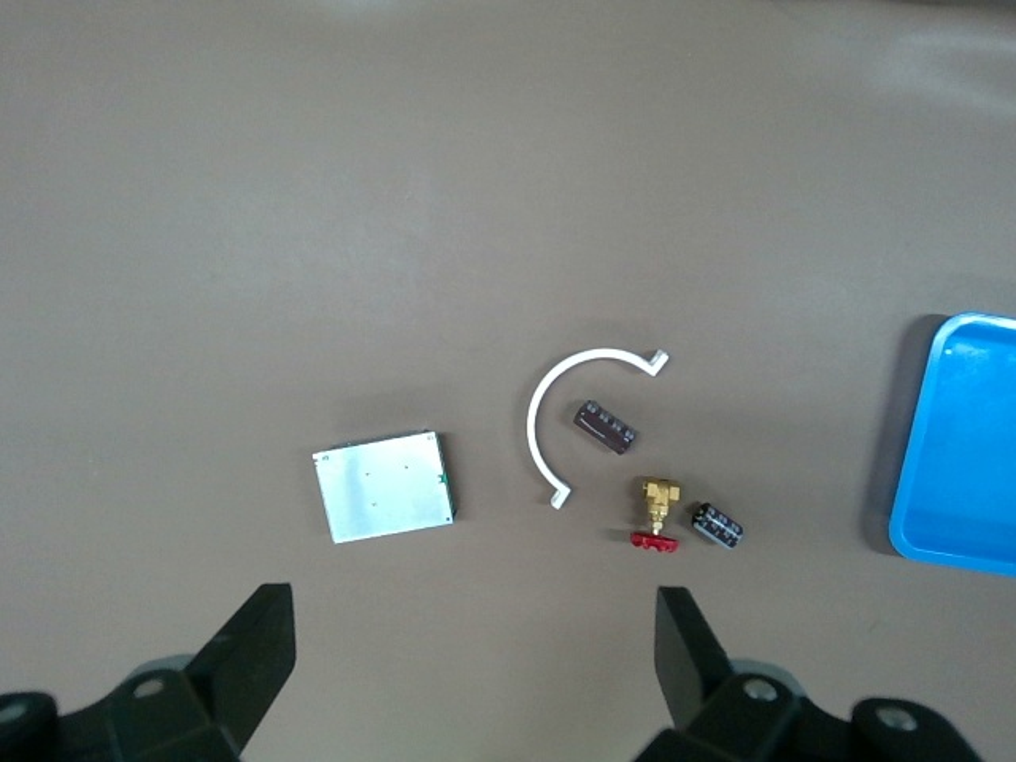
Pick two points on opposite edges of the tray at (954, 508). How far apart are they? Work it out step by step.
True span ~ 26.1 cm
Edge pixels: (952, 318), (952, 565)
Apparent span = 565 - 318 = 247 px
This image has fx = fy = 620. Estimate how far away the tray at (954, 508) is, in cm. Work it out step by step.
Distance from the camera = focal length * true span / apparent span = 620 * 26.1 / 247 = 65.5 cm
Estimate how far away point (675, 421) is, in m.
0.664
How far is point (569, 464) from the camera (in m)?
0.671
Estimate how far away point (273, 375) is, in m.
0.665
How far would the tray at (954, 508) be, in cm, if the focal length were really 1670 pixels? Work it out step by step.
Distance from the camera = focal length * true span / apparent span = 1670 * 26.1 / 247 = 176.5 cm
